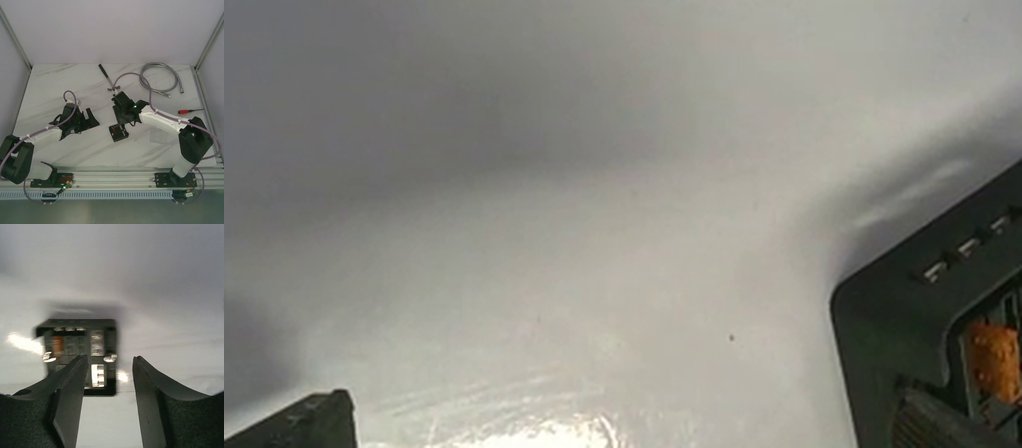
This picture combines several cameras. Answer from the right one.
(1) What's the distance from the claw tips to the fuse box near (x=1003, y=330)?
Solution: 11.8 cm
